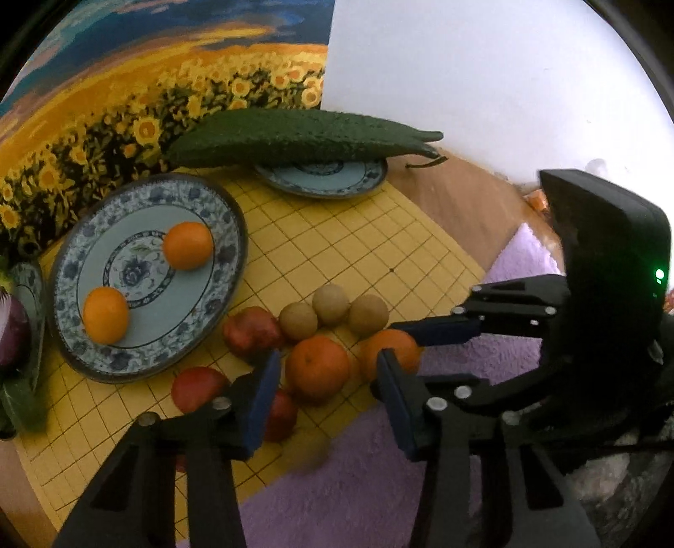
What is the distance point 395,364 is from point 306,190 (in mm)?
162

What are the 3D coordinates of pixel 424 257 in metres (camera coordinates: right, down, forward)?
(0.087, -0.026, 0.212)

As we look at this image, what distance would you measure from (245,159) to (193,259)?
0.327 feet

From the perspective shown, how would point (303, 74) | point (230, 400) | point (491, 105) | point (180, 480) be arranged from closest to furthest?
1. point (230, 400)
2. point (180, 480)
3. point (303, 74)
4. point (491, 105)

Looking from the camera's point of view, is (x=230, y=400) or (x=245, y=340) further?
(x=245, y=340)

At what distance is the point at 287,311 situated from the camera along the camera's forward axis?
145mm

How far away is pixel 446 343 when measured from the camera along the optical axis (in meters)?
0.15

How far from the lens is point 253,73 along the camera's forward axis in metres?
0.19

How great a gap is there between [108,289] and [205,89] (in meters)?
0.20

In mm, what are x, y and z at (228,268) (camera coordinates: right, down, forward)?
(-63, -12, 159)

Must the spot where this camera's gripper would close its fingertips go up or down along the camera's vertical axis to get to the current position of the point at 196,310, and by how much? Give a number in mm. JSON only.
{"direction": "up", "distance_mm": 20}

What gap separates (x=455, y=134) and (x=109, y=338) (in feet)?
1.57

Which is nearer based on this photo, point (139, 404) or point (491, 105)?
point (139, 404)

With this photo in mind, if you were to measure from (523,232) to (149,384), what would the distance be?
1.421 feet

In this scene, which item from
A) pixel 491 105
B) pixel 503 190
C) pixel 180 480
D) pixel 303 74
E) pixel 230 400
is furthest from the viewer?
pixel 503 190

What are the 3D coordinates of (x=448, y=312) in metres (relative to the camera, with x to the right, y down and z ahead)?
(0.099, 0.021, 0.189)

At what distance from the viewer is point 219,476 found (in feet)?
0.15

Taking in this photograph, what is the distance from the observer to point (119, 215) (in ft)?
0.55

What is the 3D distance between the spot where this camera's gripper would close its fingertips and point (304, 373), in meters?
0.01

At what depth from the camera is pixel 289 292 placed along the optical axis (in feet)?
0.57

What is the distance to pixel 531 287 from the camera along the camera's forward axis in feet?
0.43

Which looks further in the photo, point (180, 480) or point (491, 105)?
point (491, 105)

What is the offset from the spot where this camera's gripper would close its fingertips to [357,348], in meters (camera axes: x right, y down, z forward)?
(0.021, 0.005, 0.032)

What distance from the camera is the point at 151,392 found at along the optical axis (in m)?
0.12

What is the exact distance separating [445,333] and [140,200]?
0.26 meters

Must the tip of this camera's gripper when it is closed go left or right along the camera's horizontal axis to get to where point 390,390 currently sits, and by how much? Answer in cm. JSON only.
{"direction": "right", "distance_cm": 2.6}

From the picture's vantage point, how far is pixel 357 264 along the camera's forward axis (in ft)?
0.64
